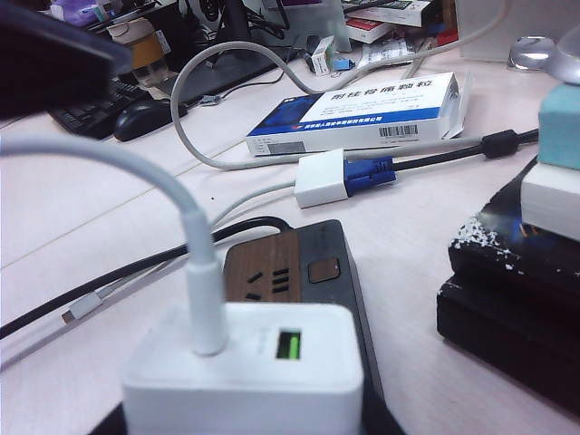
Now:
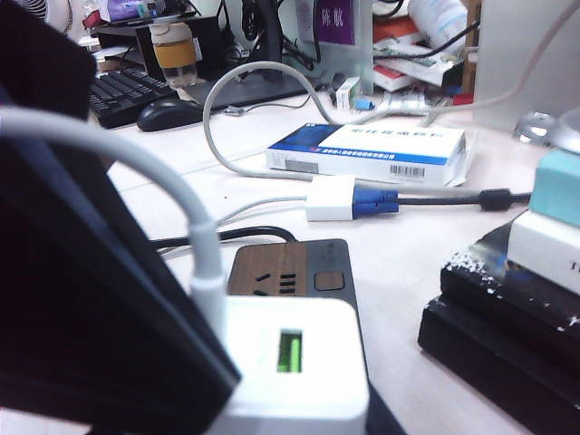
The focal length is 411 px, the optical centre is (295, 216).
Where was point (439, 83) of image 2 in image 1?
[418, 24]
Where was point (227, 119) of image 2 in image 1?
[205, 110]
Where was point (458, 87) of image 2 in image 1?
[440, 24]
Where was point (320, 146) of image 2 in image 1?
[301, 122]
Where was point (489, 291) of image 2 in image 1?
[508, 267]
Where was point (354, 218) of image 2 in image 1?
[349, 196]
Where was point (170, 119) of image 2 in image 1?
[146, 122]
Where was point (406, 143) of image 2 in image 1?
[393, 100]
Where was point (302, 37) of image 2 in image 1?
[266, 6]
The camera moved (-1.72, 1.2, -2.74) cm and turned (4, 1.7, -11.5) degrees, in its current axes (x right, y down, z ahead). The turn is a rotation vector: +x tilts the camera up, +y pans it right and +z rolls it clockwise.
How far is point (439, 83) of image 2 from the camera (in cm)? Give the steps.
In image 1: (418, 24)
Lens distortion: small
Without the rotation = (418, 24) rotated by (-4, -1.7, 11.5) degrees = (433, 85)
Shift in x = 433 − 439 = -6 px, too small to triangulate
Depth by eye ≈ 59.6 cm
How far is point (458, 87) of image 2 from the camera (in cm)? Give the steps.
In image 1: (440, 24)
Lens distortion: small
Without the rotation = (440, 24) rotated by (-4, -1.7, 11.5) degrees = (454, 90)
Shift in x = 454 − 458 = -4 px, too small to triangulate
Depth by eye ≈ 61.3 cm
